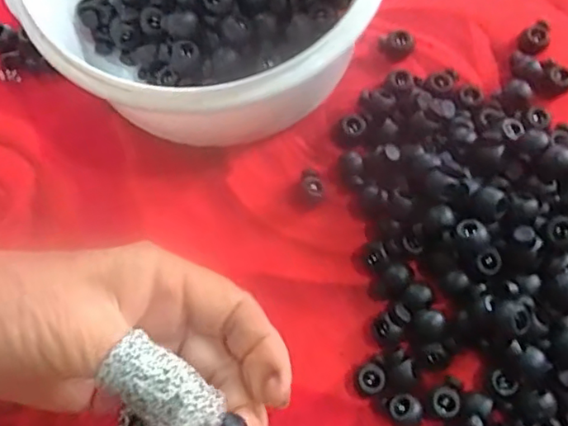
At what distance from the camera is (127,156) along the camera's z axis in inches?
12.08

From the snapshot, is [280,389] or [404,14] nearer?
[280,389]

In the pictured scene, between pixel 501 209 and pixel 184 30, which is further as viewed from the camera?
pixel 184 30

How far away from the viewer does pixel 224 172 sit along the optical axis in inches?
11.86

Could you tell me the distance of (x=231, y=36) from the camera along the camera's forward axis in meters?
0.290

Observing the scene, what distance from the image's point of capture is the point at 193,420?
192 mm

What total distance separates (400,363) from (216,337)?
0.273 feet

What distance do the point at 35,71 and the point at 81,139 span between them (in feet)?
0.156

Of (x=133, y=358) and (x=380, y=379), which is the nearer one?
(x=133, y=358)

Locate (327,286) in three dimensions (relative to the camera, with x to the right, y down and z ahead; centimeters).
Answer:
(2.1, 3.5, 28.4)

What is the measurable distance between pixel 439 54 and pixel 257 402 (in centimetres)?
20.5

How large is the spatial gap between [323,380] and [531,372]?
90 mm

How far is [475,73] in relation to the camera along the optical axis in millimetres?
311

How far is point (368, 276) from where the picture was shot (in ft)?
0.924

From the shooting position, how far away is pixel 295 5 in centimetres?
29.1

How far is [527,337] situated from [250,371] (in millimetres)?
118

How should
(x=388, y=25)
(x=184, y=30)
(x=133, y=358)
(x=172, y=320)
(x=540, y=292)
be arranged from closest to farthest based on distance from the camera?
(x=133, y=358) → (x=172, y=320) → (x=540, y=292) → (x=184, y=30) → (x=388, y=25)

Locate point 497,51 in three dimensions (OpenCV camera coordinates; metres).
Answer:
(0.114, -0.086, 0.311)

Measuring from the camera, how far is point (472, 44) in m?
0.315

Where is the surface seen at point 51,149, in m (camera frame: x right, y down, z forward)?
(-0.122, -0.033, 0.310)

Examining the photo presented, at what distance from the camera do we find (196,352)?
0.761ft

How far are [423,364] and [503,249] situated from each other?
2.48 inches

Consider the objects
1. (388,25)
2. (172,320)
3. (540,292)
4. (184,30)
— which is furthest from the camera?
(388,25)
